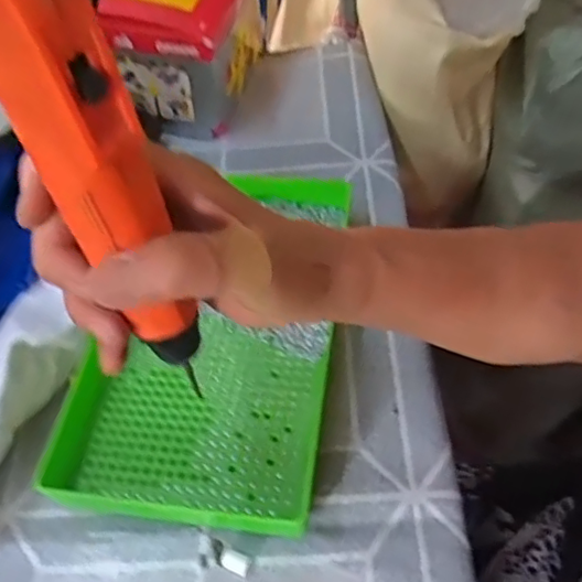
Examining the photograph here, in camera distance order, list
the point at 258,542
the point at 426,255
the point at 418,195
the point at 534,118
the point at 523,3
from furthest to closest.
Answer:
the point at 418,195 > the point at 534,118 > the point at 523,3 > the point at 258,542 > the point at 426,255

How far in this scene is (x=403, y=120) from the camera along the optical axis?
0.554 m

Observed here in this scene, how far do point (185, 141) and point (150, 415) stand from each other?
25.3 centimetres

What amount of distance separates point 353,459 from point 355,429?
1.8cm

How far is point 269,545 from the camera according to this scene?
33.5 centimetres

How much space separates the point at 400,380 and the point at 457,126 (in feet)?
0.876

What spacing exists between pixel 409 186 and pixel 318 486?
0.353m

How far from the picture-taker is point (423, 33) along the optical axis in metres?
0.477

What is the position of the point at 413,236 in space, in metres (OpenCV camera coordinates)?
(0.060, -0.027, 0.305)

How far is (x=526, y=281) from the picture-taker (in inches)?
12.89

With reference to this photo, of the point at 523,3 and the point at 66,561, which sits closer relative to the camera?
the point at 66,561

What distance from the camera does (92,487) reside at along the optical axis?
0.351 meters

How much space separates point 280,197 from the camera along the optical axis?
1.494 feet

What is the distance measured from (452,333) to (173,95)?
0.302 meters

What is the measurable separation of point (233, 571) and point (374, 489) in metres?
0.088

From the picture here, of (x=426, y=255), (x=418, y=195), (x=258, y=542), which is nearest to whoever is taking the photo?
(x=426, y=255)

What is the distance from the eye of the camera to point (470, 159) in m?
0.576

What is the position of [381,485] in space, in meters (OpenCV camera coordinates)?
(0.051, 0.110, 0.349)

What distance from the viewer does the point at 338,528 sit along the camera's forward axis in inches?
13.30

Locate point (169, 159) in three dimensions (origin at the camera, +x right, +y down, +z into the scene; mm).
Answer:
(-45, -48, 228)

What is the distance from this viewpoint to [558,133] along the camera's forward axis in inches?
20.72

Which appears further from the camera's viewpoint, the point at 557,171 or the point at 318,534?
the point at 557,171

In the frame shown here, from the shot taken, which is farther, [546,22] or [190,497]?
[546,22]
